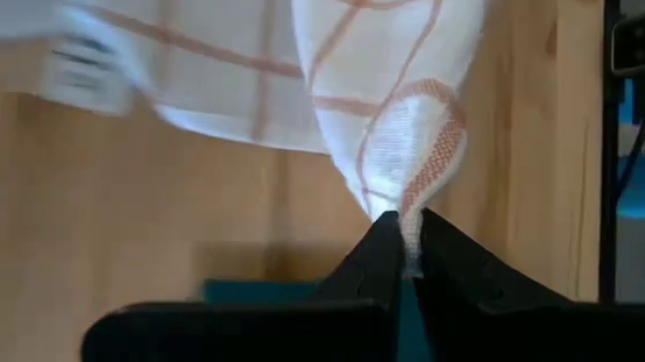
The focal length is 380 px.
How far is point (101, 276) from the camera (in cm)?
19.2
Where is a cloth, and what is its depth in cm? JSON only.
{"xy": [346, 64], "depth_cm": 17.8}
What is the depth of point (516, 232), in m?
0.287
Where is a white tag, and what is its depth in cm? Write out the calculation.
Position in the image: (85, 83)
Endpoints: (82, 107), (98, 42)
Apparent span = √((98 − 82)² + (107 − 42)²) = 67 px
Actual span ≈ 3.4 cm
Distance = focal length × actual span ÷ apparent span = 380 × 3.4 ÷ 67 = 19.3 cm
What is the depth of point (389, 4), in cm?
18.6
